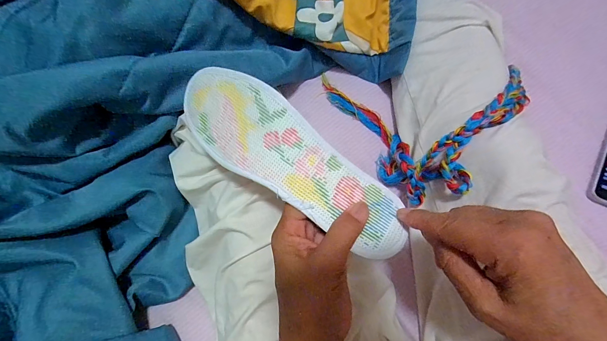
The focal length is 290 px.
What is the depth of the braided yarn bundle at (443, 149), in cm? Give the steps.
Endpoints: (328, 101), (526, 92)
Physical span ≈ 23.4 cm
Apparent span = √((526 − 328)² + (101 − 92)²) = 198 px
Depth = focal length × physical span ÷ apparent span = 290 × 23.4 ÷ 198 = 34.3 cm
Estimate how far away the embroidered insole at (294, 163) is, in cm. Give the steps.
Endpoints: (186, 87), (407, 235)
Physical span ≈ 22.6 cm
Apparent span = √((407 − 186)² + (235 − 87)²) = 266 px
Depth = focal length × physical span ÷ apparent span = 290 × 22.6 ÷ 266 = 24.6 cm
